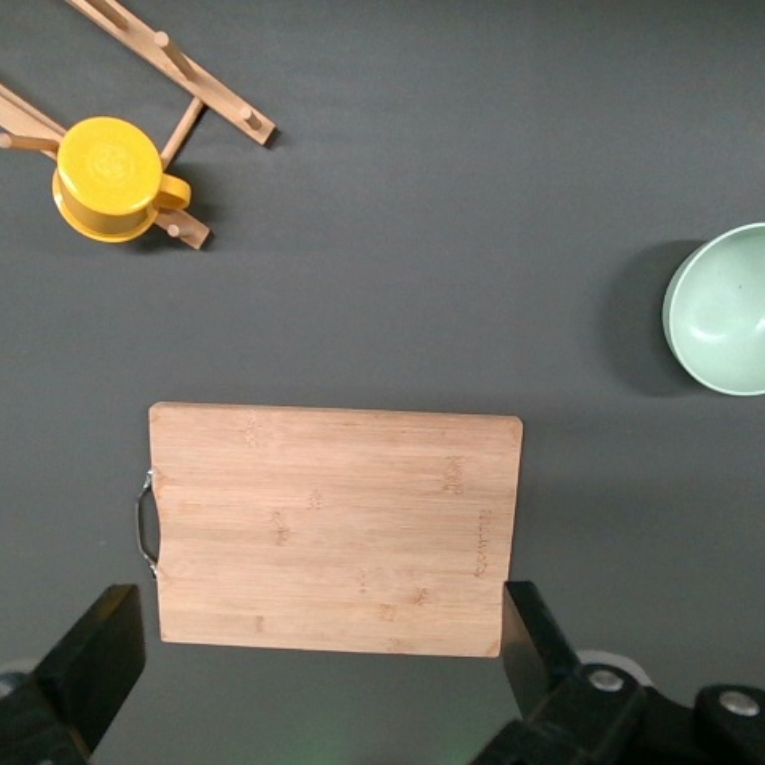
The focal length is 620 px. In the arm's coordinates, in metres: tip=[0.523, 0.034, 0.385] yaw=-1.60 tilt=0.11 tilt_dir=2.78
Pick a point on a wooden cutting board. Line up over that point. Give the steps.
Wooden cutting board: at (324, 529)
Where the gripper would land: (368, 373)
Offset right in the picture ~ -0.043 m
Offset up in the picture ~ -0.143 m
Picture right, in the arm's axes = (cos(yaw), sin(yaw)) = (cos(-1.60), sin(-1.60)) = (-0.029, -1.000)
Picture up, in the arm's axes = (-sin(yaw), cos(yaw)) = (1.000, -0.029)
Move = offset right * picture right + offset up * picture up = -0.043 * (-0.029, -1.000) + (-0.143) * (1.000, -0.029) = (-0.142, 0.047) m
Goal = tip + move = (0.523, 0.034) + (-0.142, 0.047) = (0.381, 0.081) m
Distance to move = sqrt((-0.142)**2 + 0.047**2) = 0.150 m
Lined up already (within 0.02 m)? 0.150 >= 0.02, so no
